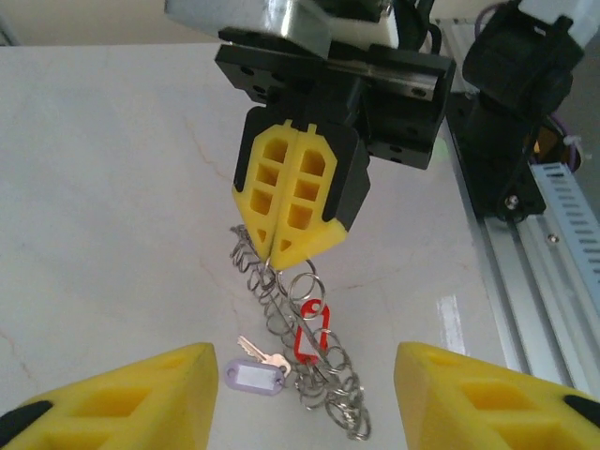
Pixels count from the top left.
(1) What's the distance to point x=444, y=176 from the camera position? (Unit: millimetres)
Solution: Roughly 407 mm
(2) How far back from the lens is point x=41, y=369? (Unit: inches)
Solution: Roughly 12.0 in
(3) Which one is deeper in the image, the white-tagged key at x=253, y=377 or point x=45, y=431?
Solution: The white-tagged key at x=253, y=377
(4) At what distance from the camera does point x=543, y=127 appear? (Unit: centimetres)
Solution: Roughly 44.1 cm
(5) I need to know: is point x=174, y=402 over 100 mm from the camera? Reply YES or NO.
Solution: NO
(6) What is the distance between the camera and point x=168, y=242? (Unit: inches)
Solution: Roughly 14.7 in
